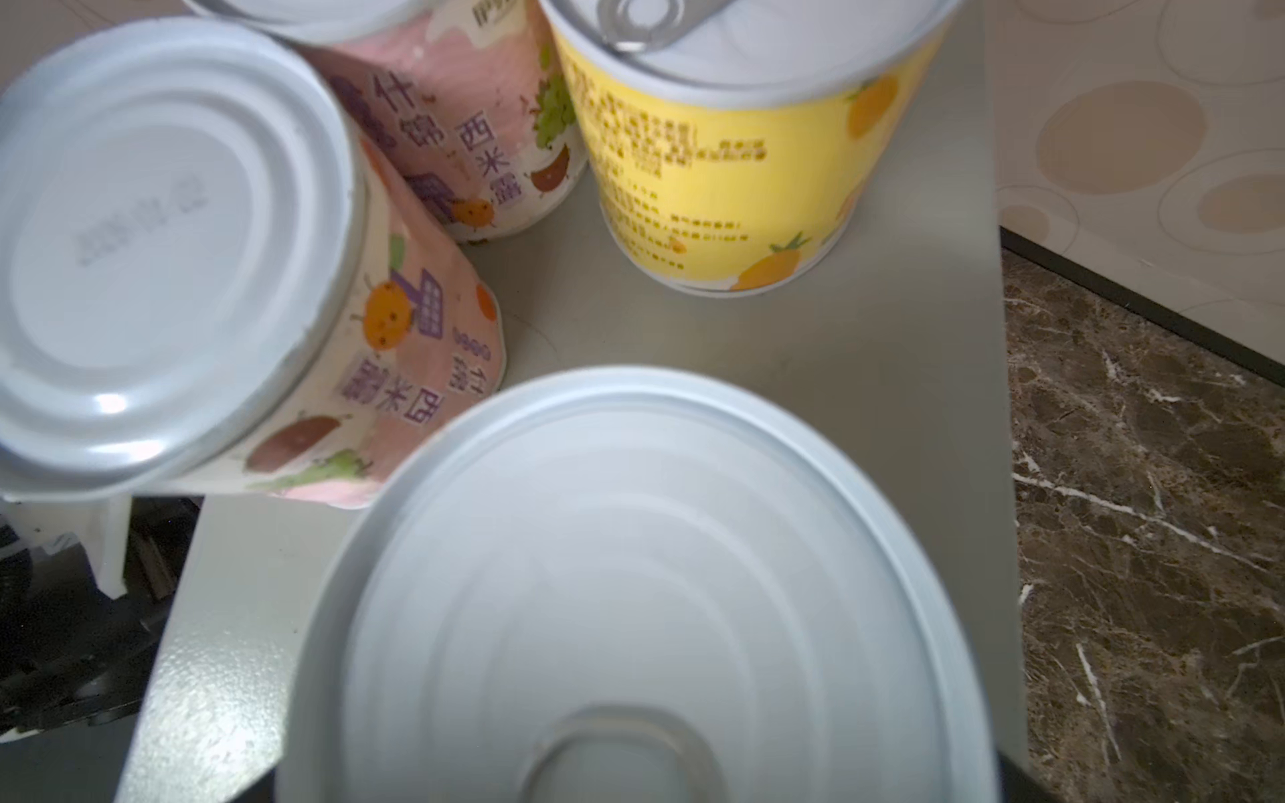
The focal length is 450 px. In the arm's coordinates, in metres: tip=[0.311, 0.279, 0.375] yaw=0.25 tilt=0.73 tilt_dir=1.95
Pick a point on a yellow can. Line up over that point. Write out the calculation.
Yellow can: pixel (730, 139)
Where the gripper would land: (642, 639)
Gap right in the image ≈ 0.021 m
Gap up in the image ≈ 0.080 m
Image right, in the arm's axes = (cos(yaw), sin(yaw)) = (cos(0.25), sin(0.25)) = (0.969, 0.247)
Image up, in the arm's axes = (-sin(yaw), cos(yaw)) = (-0.247, 0.969)
Move = gap right * image right + gap up * image up = 0.021 * (0.969, 0.247) + 0.080 * (-0.247, 0.969) = (0.001, 0.083) m
Target = tip + move = (0.311, 0.279) + (0.001, 0.083) = (0.312, 0.362) m
Distance to move = sqrt(0.001^2 + 0.083^2) = 0.083 m
Lined up before the move (within 0.02 m)? 0.083 >= 0.02, so no
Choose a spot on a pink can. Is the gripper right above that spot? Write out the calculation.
Pink can: pixel (175, 243)
Where the gripper would land: (642, 639)
Gap right in the image ≈ -0.065 m
Gap up in the image ≈ 0.064 m
Image right, in the arm's axes = (cos(yaw), sin(yaw)) = (cos(0.25), sin(0.25)) = (0.969, 0.247)
Image up, in the arm's axes = (-sin(yaw), cos(yaw)) = (-0.247, 0.969)
Move = gap right * image right + gap up * image up = -0.065 * (0.969, 0.247) + 0.064 * (-0.247, 0.969) = (-0.079, 0.046) m
Target = tip + move = (0.311, 0.279) + (-0.079, 0.046) = (0.232, 0.325) m
Distance to move = sqrt((-0.079)^2 + 0.046^2) = 0.091 m
Lined up (within 0.02 m)? 0.091 >= 0.02, so no
